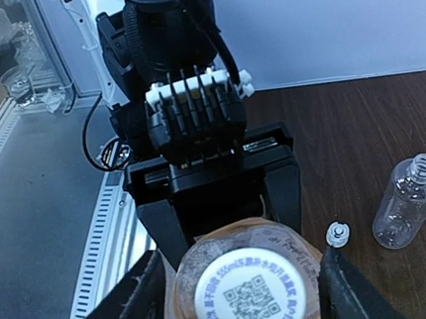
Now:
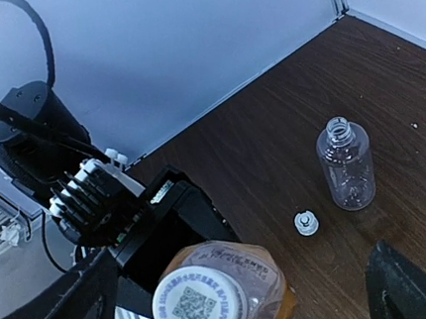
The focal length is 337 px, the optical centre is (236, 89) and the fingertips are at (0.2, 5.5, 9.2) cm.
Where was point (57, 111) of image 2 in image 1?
[205, 4]
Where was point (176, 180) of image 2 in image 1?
[281, 143]
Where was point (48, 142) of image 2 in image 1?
[196, 25]
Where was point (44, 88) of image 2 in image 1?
out of view
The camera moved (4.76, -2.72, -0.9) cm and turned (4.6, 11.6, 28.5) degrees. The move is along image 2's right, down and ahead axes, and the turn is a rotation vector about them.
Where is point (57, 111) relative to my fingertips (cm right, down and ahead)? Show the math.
Match in image 1: (205, 4)
Lens distortion: too large to triangulate
Depth by eye ≈ 21.0 cm
Right of the camera ≈ -12.4 cm
Down from the camera ≈ 1.5 cm
From the fingertips = (right, down, depth) − fingertips = (-12.4, 1.5, 21.0) − (0.2, 5.5, 9.2) = (-12.6, -4.0, 11.8) cm
Between the fingers? no
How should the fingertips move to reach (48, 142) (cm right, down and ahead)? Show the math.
Match in image 1: (196, 25)
Lens distortion: too large to triangulate
Depth by eye ≈ 19.8 cm
Right of the camera ≈ -12.6 cm
Down from the camera ≈ 3.5 cm
From the fingertips = (right, down, depth) − fingertips = (-12.6, 3.5, 19.8) − (0.2, 5.5, 9.2) = (-12.8, -2.0, 10.6) cm
Between the fingers? no
